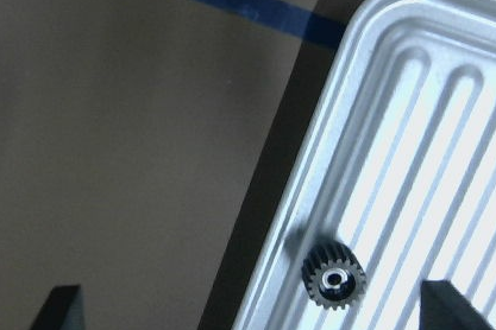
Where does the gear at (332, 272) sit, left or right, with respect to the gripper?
right
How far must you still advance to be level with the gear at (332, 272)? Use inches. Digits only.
1.5
